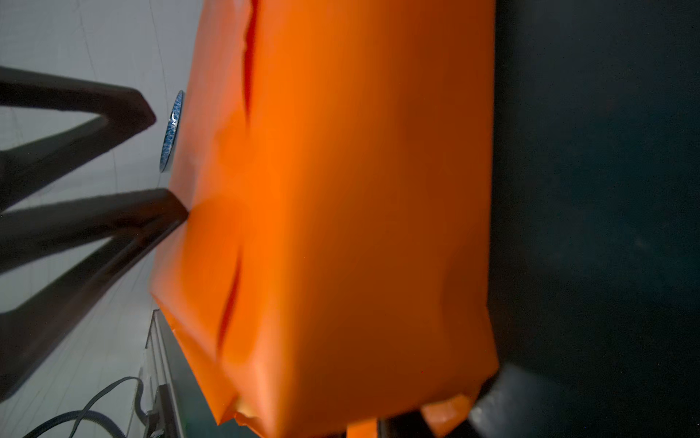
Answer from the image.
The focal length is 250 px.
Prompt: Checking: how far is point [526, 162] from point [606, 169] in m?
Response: 0.020

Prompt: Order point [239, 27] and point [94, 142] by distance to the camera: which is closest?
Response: point [239, 27]

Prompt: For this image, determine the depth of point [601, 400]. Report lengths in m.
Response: 0.063

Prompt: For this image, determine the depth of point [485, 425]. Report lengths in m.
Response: 0.080

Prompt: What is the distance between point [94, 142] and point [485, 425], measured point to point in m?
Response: 0.188

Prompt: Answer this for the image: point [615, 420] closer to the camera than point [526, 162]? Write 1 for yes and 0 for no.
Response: 1

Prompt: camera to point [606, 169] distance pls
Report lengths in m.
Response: 0.069

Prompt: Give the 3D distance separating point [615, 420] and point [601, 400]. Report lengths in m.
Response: 0.004

